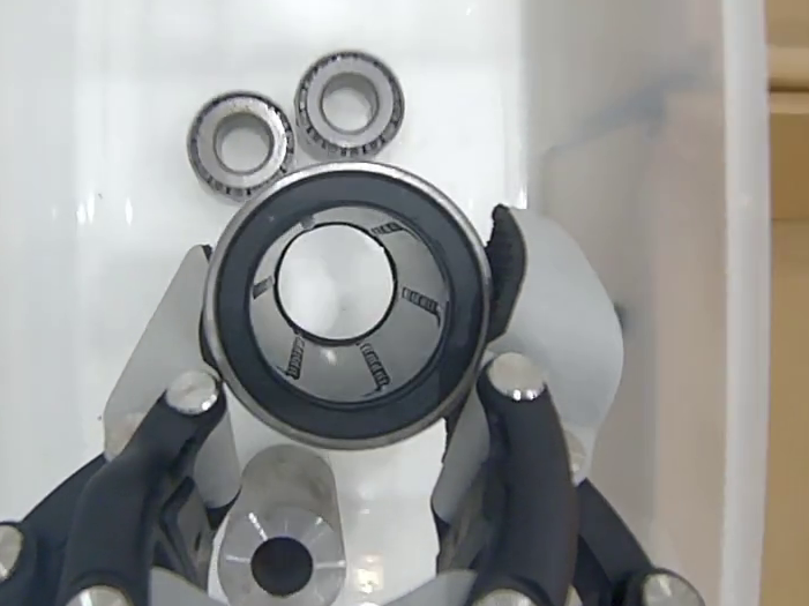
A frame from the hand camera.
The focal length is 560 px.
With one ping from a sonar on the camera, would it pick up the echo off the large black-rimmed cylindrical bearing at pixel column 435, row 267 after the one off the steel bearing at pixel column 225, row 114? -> no
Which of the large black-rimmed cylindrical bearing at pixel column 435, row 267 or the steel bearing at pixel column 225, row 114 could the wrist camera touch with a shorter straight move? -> the large black-rimmed cylindrical bearing
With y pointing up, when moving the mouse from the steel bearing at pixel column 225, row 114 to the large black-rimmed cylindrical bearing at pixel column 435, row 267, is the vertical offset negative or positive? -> negative
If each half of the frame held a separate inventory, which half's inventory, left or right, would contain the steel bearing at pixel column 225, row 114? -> left
